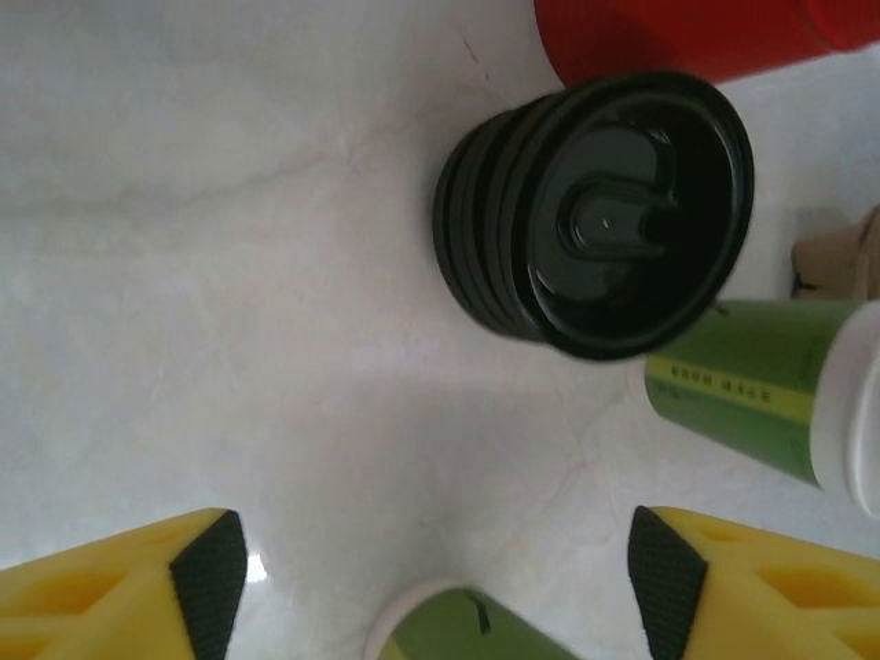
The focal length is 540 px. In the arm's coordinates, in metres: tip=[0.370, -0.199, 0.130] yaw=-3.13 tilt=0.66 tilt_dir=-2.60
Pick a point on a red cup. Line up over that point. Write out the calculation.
Red cup: at (717, 40)
Spot straight below the gripper: (254, 399)
Error right in the image ≈ 0.136 m
Error up in the image ≈ 0.118 m
Image right, in the arm's axes = (cos(yaw), sin(yaw)) = (cos(-3.13), sin(-3.13)) = (-1.000, -0.012)
Image up, in the arm's axes = (-sin(yaw), cos(yaw)) = (0.012, -1.000)
Move = error right * image right + error up * image up = 0.136 * (-1.000, -0.012) + 0.118 * (0.012, -1.000) = (-0.135, -0.120) m
Target = tip + move = (0.370, -0.199) + (-0.135, -0.120) = (0.235, -0.319) m
Length of the move = sqrt((-0.135)^2 + (-0.120)^2) = 0.181 m
Lined up already (within 0.02 m)? 0.181 >= 0.02, so no
